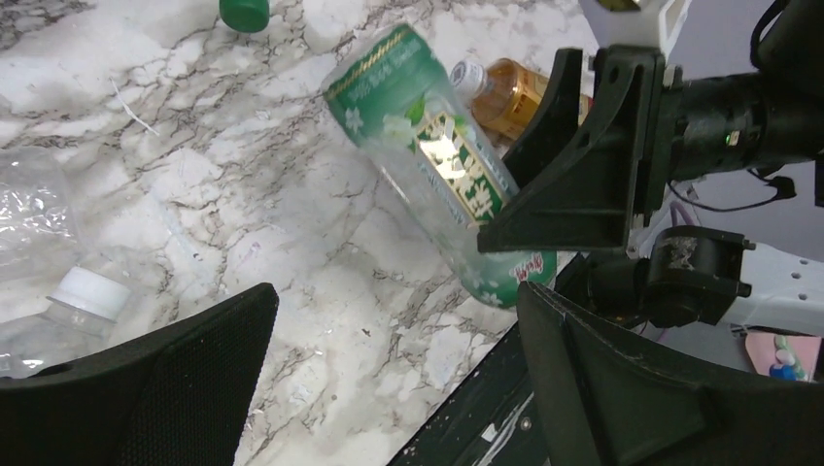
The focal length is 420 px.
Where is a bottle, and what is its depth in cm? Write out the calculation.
Location: (401, 116)
Edges: (403, 199), (488, 140)
Apparent size = sqrt((488 - 403)**2 + (199 - 140)**2) = 103 px
Real size ~ 5.8 cm
Depth = focal length * real size / apparent size = 420 * 5.8 / 103 = 23.7 cm
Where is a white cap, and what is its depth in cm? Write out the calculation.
Location: (86, 291)
Edges: (84, 309), (96, 274)
Apparent size = sqrt((96 - 84)**2 + (309 - 274)**2) = 37 px
Real size ~ 1.8 cm
Depth = focal length * real size / apparent size = 420 * 1.8 / 37 = 20.4 cm
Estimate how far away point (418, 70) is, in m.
0.215
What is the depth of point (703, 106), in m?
0.224
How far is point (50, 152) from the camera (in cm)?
24.2
